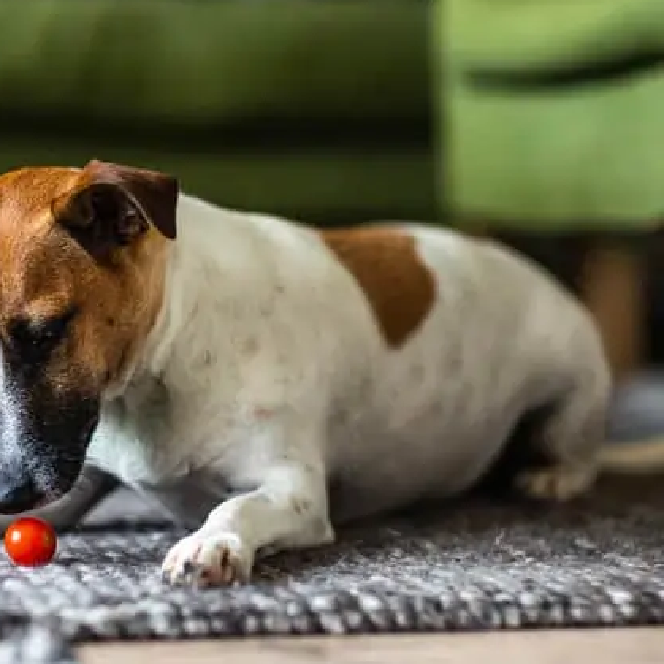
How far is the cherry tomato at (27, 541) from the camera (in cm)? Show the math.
Edges: (3, 541), (57, 541)
True size ≈ 3.0 cm
Size in the image = 57 − 3 = 54 px
Focal length ≈ 2530 px
Depth = focal length × true size ÷ size in the image = 2530 × 3.0 ÷ 54 = 140.6 cm
